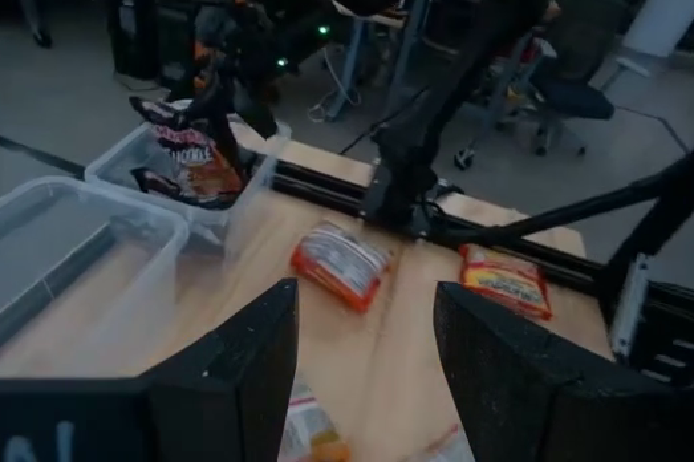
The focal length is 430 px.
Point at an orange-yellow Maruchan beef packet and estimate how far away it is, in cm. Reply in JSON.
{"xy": [503, 276], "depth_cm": 65.3}
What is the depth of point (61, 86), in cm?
260.2
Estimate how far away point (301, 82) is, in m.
3.460
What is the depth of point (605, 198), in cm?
61.9
